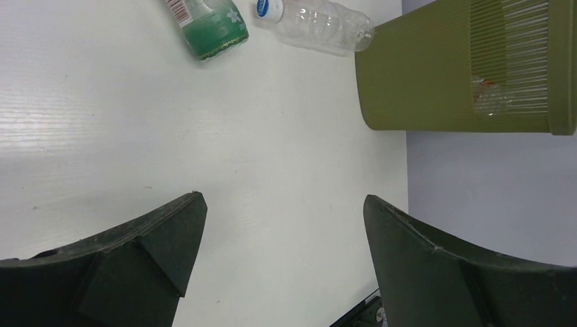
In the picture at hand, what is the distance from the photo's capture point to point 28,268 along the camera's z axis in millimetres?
53

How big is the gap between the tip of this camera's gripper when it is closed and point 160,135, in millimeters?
221

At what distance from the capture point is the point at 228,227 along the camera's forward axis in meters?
0.377

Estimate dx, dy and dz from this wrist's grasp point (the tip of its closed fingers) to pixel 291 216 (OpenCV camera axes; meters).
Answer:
(0.003, 0.059, 0.305)

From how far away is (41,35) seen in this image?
0.246m

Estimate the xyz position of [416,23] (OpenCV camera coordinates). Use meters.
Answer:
(0.195, -0.226, 0.462)

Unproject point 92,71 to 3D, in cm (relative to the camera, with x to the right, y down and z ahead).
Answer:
(-18.6, -8.8, 27.1)

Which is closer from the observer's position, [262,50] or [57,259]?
[57,259]

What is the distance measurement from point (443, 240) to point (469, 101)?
0.422m

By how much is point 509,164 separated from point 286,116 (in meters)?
0.523

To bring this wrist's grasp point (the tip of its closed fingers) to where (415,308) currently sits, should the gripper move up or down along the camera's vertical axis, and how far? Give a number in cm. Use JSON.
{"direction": "down", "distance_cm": 2.4}

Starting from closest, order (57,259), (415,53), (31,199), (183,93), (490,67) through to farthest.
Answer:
(57,259)
(31,199)
(183,93)
(490,67)
(415,53)

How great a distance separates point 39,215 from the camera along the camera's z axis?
0.813 ft

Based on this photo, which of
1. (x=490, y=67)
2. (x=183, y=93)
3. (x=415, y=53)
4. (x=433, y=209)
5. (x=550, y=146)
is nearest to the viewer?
(x=183, y=93)

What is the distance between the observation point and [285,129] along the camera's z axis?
1.447 ft

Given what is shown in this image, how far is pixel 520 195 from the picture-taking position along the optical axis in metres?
0.628

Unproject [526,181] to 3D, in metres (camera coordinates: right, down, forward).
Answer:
(0.495, 0.031, 0.618)

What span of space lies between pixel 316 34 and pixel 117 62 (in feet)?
0.849

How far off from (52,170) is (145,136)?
0.083 meters

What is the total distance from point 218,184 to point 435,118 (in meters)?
0.363

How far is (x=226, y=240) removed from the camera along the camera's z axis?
37.6 centimetres

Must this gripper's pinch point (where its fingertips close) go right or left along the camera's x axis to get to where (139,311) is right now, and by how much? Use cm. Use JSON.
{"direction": "left", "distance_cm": 4.1}

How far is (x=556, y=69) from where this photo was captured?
0.343 m

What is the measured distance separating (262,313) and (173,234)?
1.178ft

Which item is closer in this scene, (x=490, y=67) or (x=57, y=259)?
(x=57, y=259)

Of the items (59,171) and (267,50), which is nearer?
(59,171)

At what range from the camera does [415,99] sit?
492 mm
